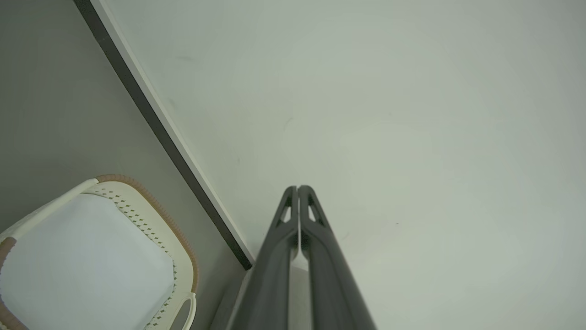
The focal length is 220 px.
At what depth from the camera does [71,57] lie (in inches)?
17.31

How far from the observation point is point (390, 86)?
485mm

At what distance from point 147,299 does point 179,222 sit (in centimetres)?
24.2

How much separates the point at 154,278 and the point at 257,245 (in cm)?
40.9

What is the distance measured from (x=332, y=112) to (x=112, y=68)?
545 mm

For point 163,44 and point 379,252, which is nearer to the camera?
point 163,44

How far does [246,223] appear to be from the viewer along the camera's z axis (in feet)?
2.532

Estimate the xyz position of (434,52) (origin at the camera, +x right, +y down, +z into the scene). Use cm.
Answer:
(28.5, -24.7, 44.1)

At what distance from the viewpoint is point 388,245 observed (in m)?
0.746

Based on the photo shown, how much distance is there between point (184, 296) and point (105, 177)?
28.1cm

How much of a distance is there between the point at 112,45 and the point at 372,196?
0.761 m

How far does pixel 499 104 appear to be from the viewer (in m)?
0.475

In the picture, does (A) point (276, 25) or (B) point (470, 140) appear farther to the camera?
(B) point (470, 140)

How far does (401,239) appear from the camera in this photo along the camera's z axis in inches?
28.47

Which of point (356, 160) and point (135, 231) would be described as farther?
point (356, 160)

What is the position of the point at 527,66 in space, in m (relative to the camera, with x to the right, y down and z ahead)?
(0.478, -0.222, 0.428)

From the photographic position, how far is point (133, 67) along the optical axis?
1.692 ft

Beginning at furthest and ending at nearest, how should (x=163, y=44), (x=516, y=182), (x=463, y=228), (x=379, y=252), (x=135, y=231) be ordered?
(x=379, y=252)
(x=463, y=228)
(x=516, y=182)
(x=163, y=44)
(x=135, y=231)

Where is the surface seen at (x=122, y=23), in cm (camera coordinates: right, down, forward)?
(-38.1, -33.8, 47.6)

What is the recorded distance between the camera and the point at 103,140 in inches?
18.88

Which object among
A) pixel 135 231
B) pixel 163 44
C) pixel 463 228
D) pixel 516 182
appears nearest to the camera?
pixel 135 231

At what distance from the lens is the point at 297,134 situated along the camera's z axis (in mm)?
572

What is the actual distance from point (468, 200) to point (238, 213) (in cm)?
69.3
